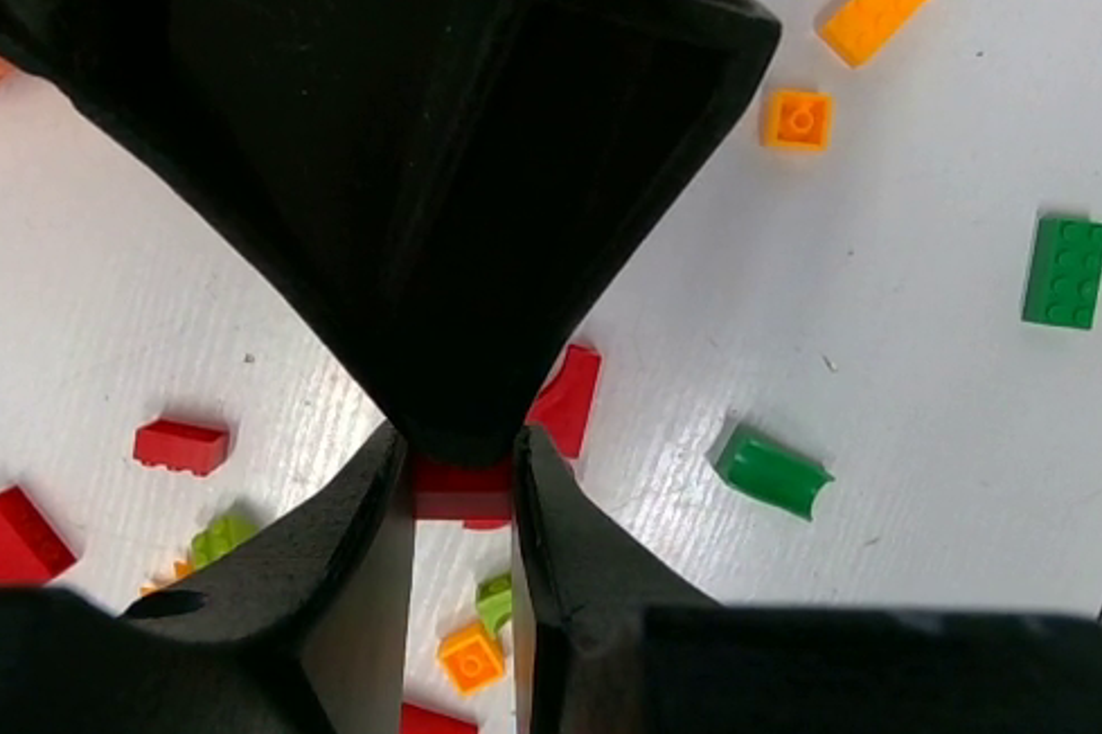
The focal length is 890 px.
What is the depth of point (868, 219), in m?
0.27
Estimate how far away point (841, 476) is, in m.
0.27
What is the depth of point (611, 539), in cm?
9.2
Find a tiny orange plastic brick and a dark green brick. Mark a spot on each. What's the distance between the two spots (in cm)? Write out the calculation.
Tiny orange plastic brick: at (469, 654), depth ≈ 3.3 cm
Dark green brick: at (1071, 246), depth ≈ 25.7 cm
Offset in the image plane ≈ 17.4 cm
Depth offset = 25.7 − 3.3 = 22.4 cm
Distance = √(offset in the image plane² + depth offset²) = √(17.4² + 22.4²) = 28.4 cm
